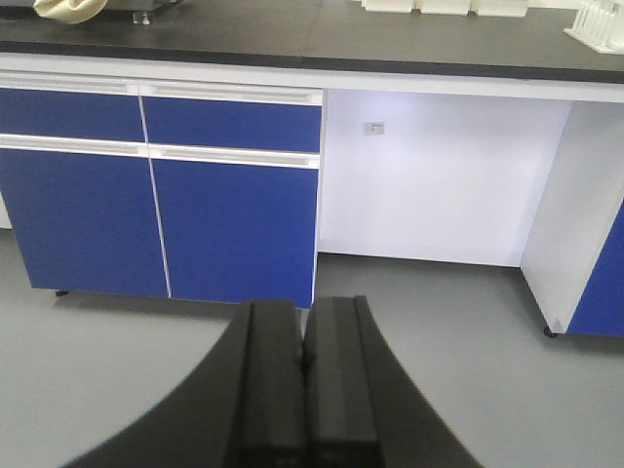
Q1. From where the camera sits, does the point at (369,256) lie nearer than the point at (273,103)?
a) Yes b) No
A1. b

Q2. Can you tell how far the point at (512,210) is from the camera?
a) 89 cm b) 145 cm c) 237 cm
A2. b

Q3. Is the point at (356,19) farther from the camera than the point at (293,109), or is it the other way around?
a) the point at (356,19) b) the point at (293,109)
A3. a

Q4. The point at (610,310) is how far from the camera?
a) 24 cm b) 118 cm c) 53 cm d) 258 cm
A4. b

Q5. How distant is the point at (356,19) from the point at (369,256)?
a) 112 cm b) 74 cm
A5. b

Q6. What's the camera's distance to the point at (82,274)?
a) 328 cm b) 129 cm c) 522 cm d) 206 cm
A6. b

